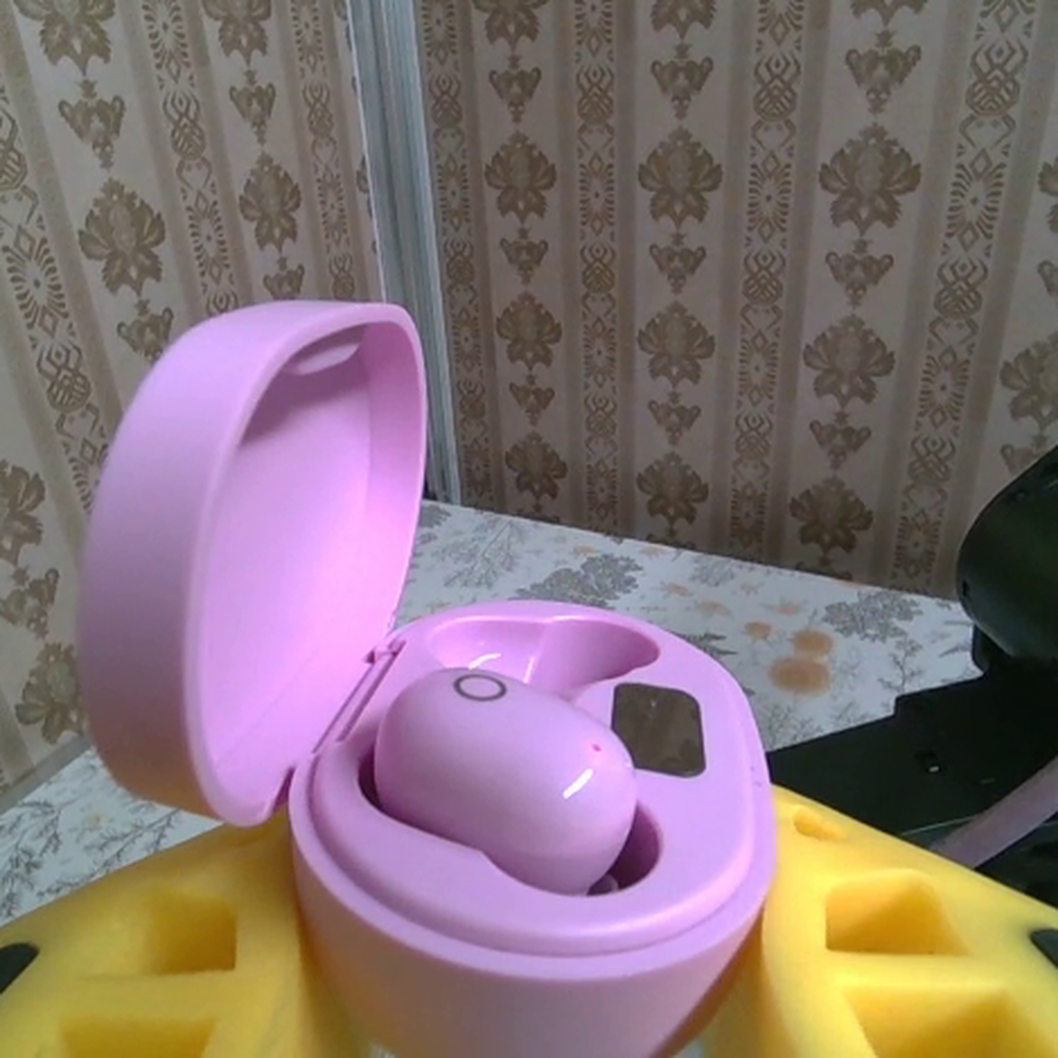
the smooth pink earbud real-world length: 2 cm.
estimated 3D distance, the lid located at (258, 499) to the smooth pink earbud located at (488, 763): 3 cm.
